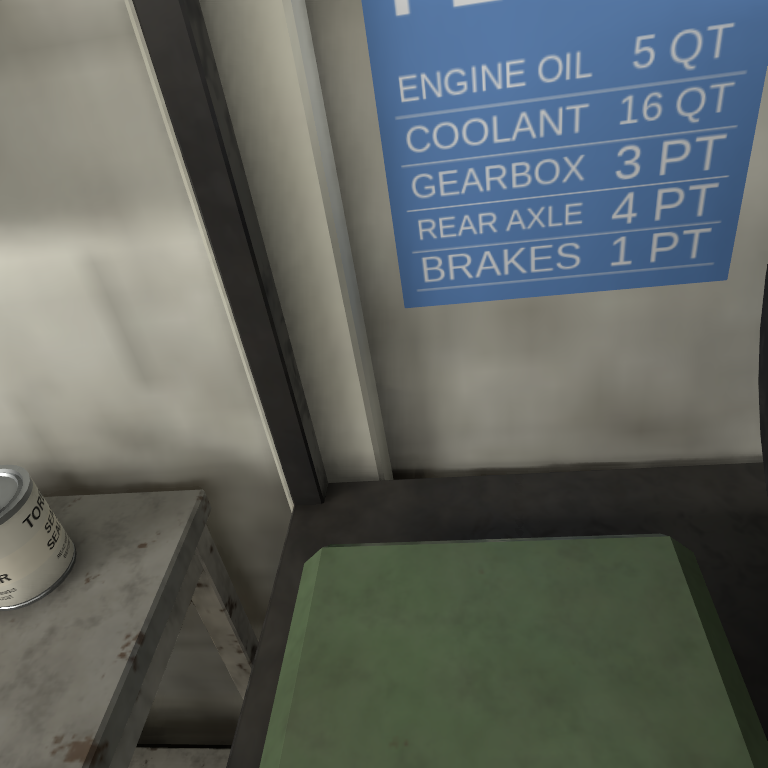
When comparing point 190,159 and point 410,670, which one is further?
point 190,159

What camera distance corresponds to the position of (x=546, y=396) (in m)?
0.82

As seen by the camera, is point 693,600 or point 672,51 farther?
point 672,51

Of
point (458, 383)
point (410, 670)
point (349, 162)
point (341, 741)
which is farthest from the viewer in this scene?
point (458, 383)

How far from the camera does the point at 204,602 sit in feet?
2.94

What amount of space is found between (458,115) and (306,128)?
0.15 metres

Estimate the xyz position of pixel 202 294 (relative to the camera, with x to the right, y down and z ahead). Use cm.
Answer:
(-21.9, -10.8, 76.7)

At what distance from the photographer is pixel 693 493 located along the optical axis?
72.3 cm

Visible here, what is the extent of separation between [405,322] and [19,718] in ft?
1.87

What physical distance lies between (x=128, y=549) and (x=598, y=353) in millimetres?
621

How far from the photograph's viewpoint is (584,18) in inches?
22.37

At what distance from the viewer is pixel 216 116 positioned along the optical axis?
0.53 m

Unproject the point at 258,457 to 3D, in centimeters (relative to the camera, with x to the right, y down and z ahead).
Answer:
(-18.2, 10.6, 92.0)

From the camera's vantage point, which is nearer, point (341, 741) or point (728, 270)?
point (341, 741)

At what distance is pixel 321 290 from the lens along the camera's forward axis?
67.2 cm

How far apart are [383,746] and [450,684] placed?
0.07m

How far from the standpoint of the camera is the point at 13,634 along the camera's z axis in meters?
0.70

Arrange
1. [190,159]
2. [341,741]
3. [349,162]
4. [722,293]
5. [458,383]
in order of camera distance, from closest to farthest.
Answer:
[341,741] < [190,159] < [349,162] < [722,293] < [458,383]

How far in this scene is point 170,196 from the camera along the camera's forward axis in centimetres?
69.7

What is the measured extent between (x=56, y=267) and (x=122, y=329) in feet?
0.34

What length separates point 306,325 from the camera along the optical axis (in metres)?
0.70

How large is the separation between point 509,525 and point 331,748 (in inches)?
13.34

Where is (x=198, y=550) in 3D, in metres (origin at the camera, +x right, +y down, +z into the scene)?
(-0.244, 0.219, 0.835)
